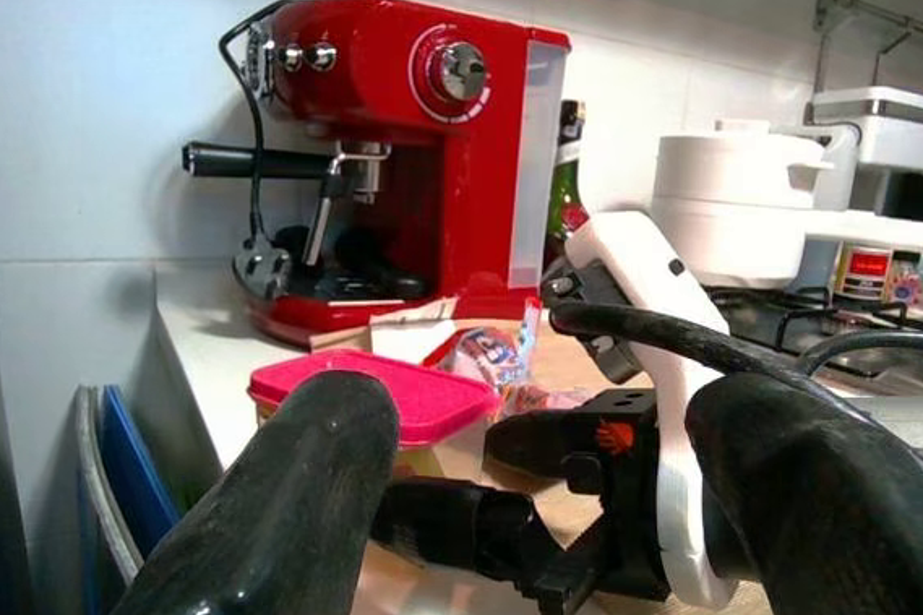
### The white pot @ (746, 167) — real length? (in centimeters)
About 17.7 cm.

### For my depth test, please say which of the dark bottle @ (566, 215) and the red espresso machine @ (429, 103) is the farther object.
Farther: the dark bottle

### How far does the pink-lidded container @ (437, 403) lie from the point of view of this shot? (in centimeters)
It's about 25.4 cm away.

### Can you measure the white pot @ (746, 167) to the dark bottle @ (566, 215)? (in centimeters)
Around 20.5 cm, point to point.

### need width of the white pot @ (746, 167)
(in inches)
I'd estimate 3.0 in.

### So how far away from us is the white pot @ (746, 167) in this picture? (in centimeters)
72.6 cm or so.

